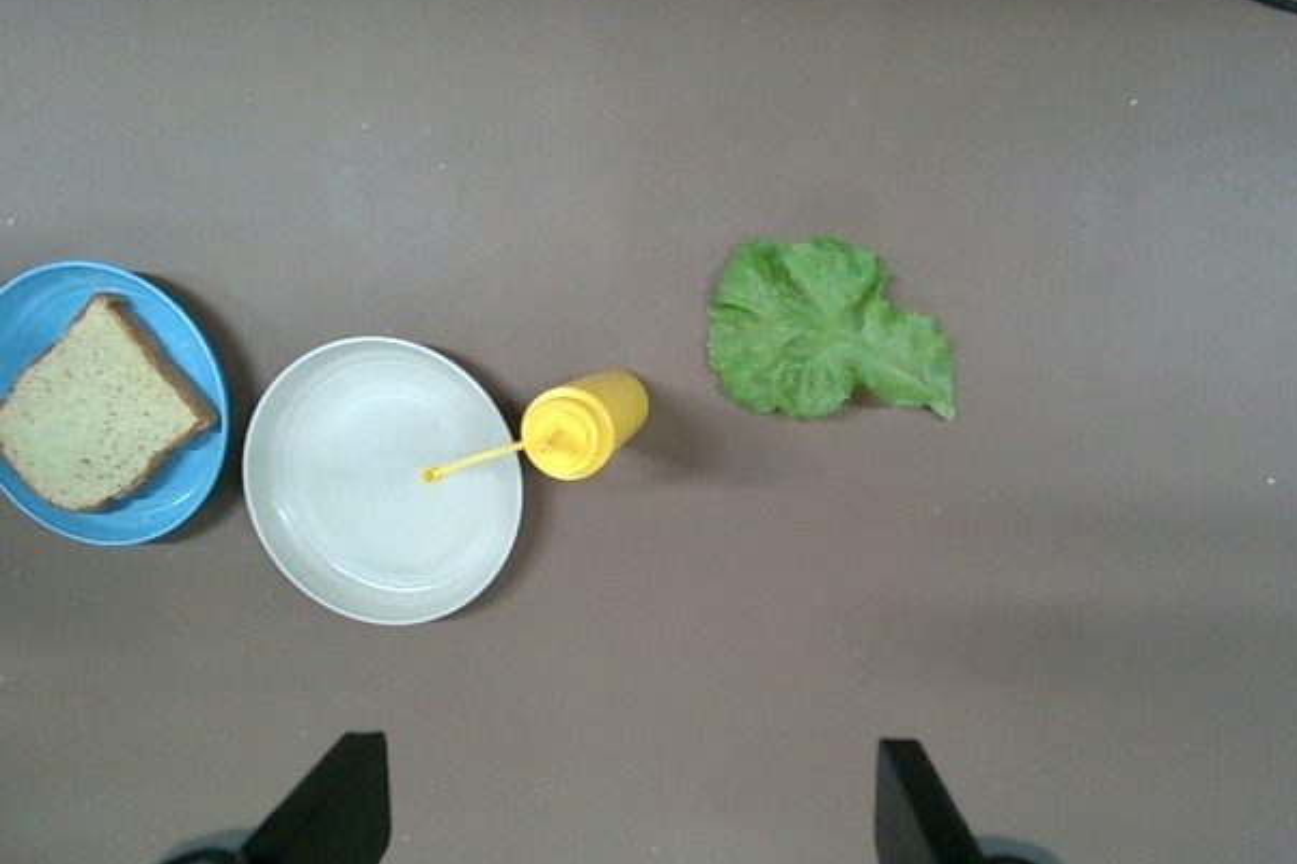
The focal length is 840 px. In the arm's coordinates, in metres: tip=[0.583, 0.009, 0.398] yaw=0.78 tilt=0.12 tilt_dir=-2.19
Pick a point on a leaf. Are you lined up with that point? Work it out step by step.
Leaf: at (806, 330)
Where the gripper would land: (741, 461)
Error right in the picture ≈ 0.042 m
Error up in the picture ≈ 0.085 m
Picture right, in the arm's axes = (cos(yaw), sin(yaw)) = (cos(0.78), sin(0.78)) = (0.711, 0.703)
Picture up, in the arm's axes = (-sin(yaw), cos(yaw)) = (-0.703, 0.711)
Move = error right · picture right + error up · picture up = 0.042 · (0.711, 0.703) + 0.085 · (-0.703, 0.711) = (-0.030, 0.090) m
Target = tip + move = (0.583, 0.009) + (-0.030, 0.090) = (0.553, 0.099) m
Distance to move = √((-0.030)² + 0.090²) = 0.095 m
Lined up (within 0.02 m)? 0.095 ≥ 0.02, so no
